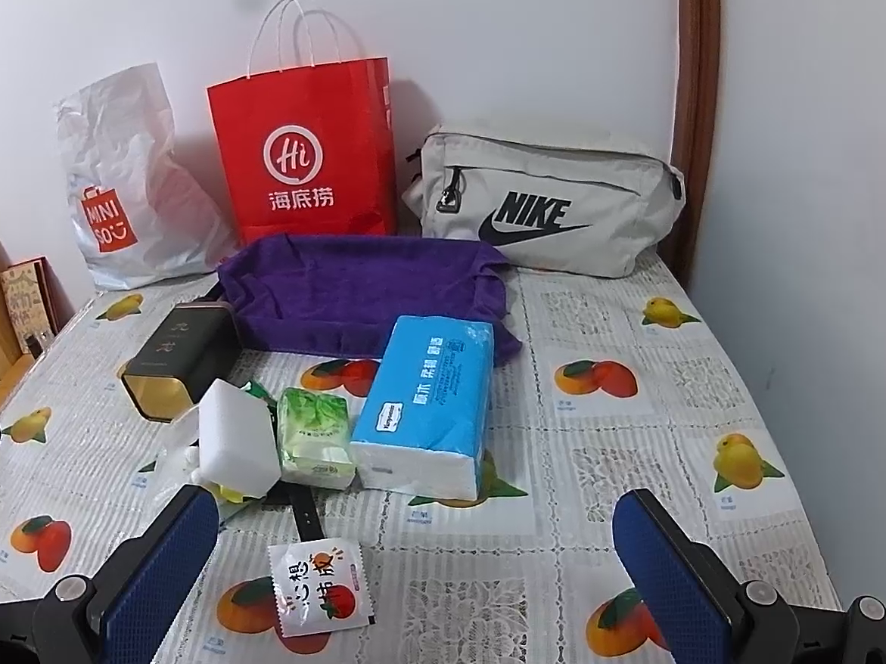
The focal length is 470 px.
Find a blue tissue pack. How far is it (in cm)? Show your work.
Position in the image: (416, 437)
Edges: (366, 400), (487, 412)
Apparent span = sqrt((487 - 366)^2 + (412 - 400)^2) = 122 px
Actual span ≈ 8.9 cm
Distance from the camera = focal length * actual span / apparent span = 470 * 8.9 / 122 = 34.3 cm
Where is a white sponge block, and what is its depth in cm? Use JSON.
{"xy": [240, 457], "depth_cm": 28.4}
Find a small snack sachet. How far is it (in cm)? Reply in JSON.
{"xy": [320, 584], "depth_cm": 27.4}
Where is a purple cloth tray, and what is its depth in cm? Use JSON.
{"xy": [303, 294], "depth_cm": 57.3}
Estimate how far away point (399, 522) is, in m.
0.322
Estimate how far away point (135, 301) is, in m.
0.604
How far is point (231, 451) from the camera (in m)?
0.282
